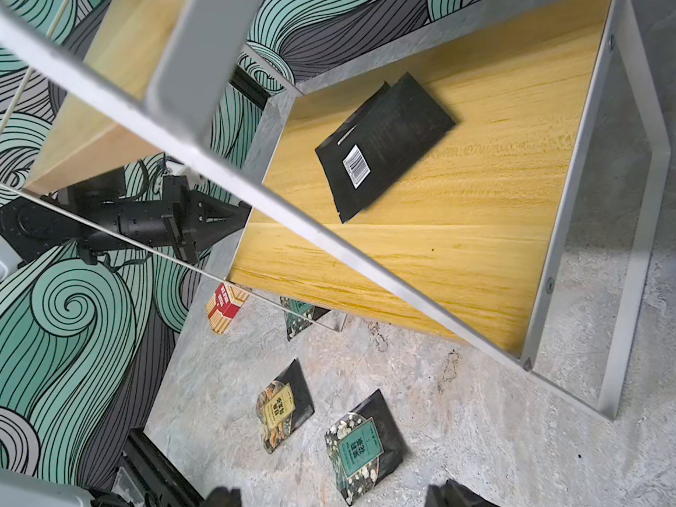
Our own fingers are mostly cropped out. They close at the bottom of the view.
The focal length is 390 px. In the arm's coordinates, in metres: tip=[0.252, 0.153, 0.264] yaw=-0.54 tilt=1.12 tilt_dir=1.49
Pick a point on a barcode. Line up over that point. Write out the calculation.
Barcode: at (355, 164)
Where the gripper would land: (585, 502)
Offset right in the image: about -0.059 m
Offset up in the image: about 0.203 m
Image right, in the arm's axes = (cos(yaw), sin(yaw)) = (cos(-0.54), sin(-0.54)) = (0.858, -0.514)
Image up, in the arm's axes = (-sin(yaw), cos(yaw)) = (0.514, 0.858)
Move = offset right * image right + offset up * image up = -0.059 * (0.858, -0.514) + 0.203 * (0.514, 0.858) = (0.054, 0.204) m
Goal = tip + move = (0.252, 0.153) + (0.054, 0.204) = (0.306, 0.357) m
Distance to move = sqrt(0.054^2 + 0.204^2) = 0.211 m
Already lined up (within 0.02 m)? 0.211 >= 0.02, so no
